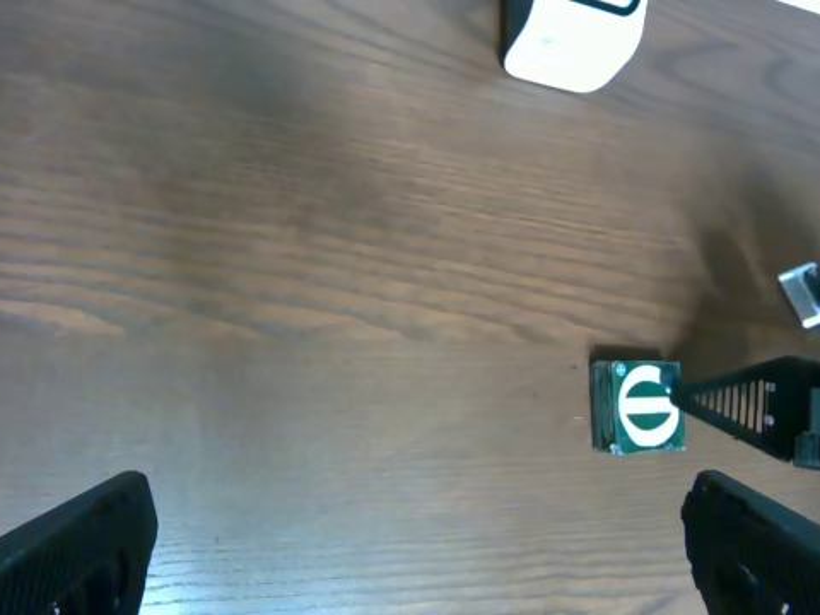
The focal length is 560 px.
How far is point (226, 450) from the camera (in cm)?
30.9
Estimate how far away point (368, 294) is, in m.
0.35
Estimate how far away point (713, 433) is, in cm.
43.1
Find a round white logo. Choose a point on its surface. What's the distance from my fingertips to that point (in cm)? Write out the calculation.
Where the fingertips would meet: at (409, 504), depth: about 9.5 cm
Round white logo: at (655, 436), depth: about 38.2 cm
Ahead = object depth - fingertip depth = 38.2 - 9.5 = 28.7 cm
Right of the fingertips: about 16.7 cm
Down from the fingertips: about 5.5 cm
Distance = sqrt(ahead^2 + right^2 + down^2) = sqrt(28.7^2 + 16.7^2 + 5.5^2) = 33.7 cm
